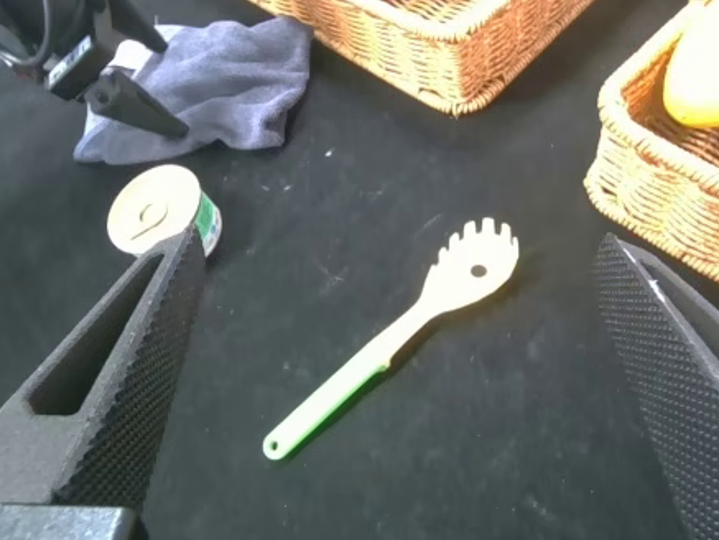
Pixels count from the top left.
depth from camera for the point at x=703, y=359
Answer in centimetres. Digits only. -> 8.8
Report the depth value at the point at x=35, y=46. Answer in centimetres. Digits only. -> 33.1
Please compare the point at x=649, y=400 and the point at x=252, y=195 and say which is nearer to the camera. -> point at x=649, y=400
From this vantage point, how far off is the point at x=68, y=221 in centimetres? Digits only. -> 40.4
